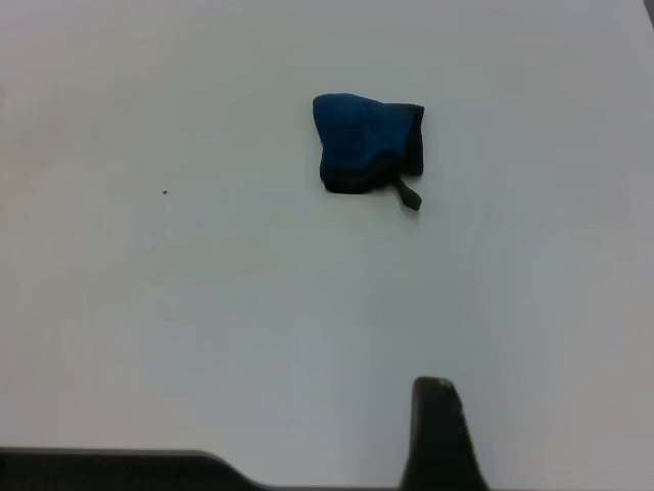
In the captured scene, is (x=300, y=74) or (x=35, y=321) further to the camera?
(x=300, y=74)

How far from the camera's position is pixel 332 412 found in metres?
0.482

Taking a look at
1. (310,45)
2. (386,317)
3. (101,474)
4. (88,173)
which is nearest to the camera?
(101,474)

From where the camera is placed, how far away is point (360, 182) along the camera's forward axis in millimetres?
583

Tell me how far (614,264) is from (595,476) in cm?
18.3

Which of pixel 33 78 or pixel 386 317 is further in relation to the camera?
pixel 33 78

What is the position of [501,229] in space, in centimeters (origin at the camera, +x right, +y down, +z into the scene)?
(16.2, -1.9, 56.1)

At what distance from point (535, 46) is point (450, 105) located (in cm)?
13.0

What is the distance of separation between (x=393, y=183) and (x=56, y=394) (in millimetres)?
342

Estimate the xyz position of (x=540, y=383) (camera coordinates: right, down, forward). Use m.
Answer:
(0.171, 0.103, 0.489)

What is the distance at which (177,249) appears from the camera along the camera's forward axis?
562mm

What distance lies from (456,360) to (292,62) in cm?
37.0

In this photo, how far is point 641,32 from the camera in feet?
2.251

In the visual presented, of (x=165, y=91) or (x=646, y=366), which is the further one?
(x=165, y=91)

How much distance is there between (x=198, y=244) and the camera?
1.847 feet

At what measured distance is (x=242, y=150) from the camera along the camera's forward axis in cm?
61.8

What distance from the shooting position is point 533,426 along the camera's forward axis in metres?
0.472

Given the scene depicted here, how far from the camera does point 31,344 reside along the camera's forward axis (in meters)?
0.520

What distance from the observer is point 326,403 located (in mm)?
486

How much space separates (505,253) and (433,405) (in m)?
0.461

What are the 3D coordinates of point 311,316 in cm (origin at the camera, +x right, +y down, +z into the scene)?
(-0.9, 5.6, 52.3)

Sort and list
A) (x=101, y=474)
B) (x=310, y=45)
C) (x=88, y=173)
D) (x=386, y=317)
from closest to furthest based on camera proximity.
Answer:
1. (x=101, y=474)
2. (x=386, y=317)
3. (x=88, y=173)
4. (x=310, y=45)

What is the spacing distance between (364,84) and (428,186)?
0.481 ft
